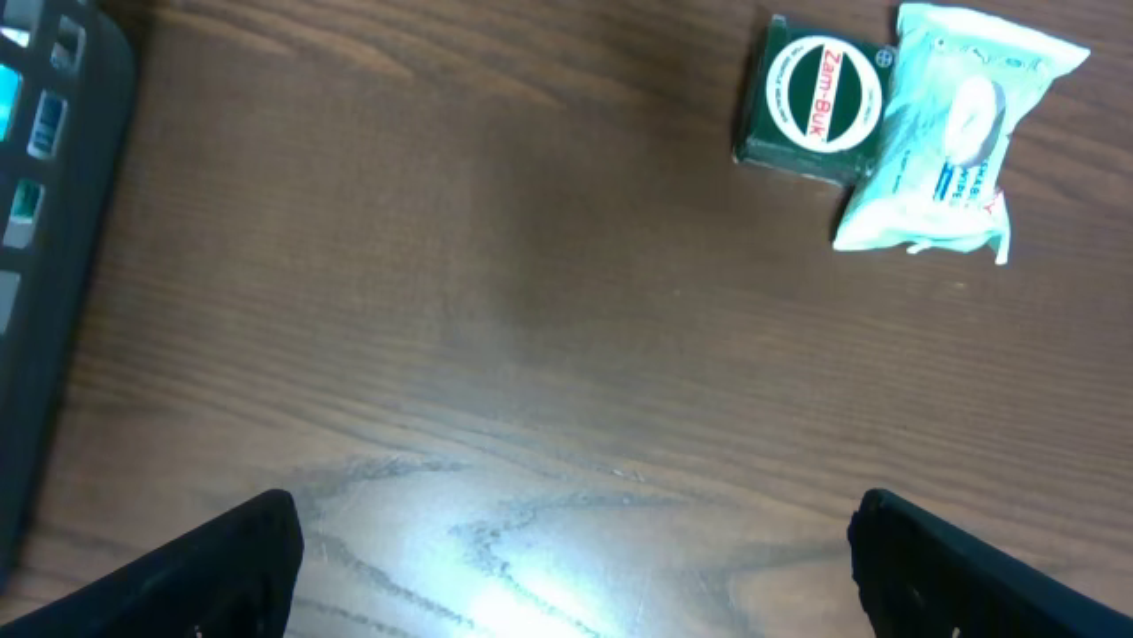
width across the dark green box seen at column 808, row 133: 2.5in
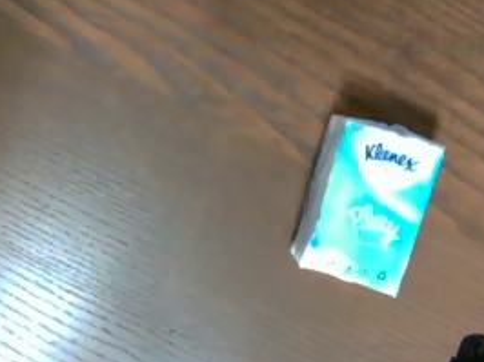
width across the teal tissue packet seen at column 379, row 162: 2.1in
